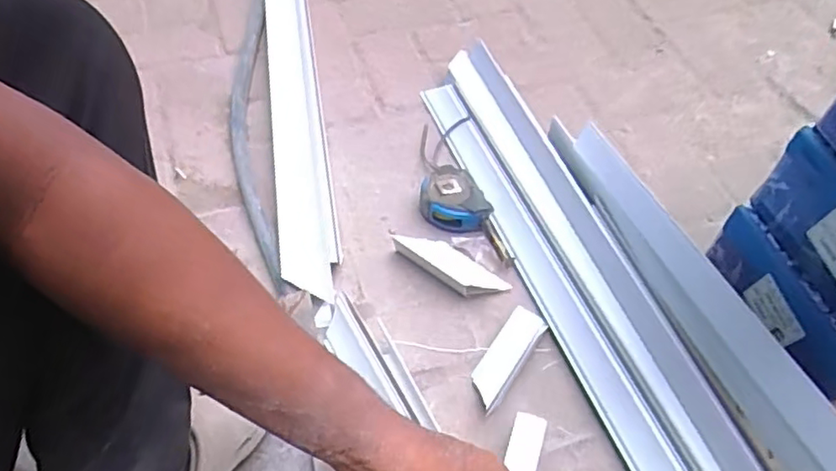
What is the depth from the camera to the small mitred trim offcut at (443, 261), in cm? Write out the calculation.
Opposite edges: (390, 236), (511, 288)
Actual size across the view ≈ 16.7 cm
Size in the image = √((511 - 390)² + (288 - 236)²) = 132 px
Focal length ≈ 620 px
Distance = focal length · actual size / size in the image = 620 · 16.7 / 132 = 78.4 cm
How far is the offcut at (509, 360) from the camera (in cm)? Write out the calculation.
Opposite edges: (538, 315), (481, 404)
Actual size across the view ≈ 12.2 cm
Size in the image = √((538 - 481)² + (404 - 315)²) = 106 px
Distance = focal length · actual size / size in the image = 620 · 12.2 / 106 = 71.4 cm
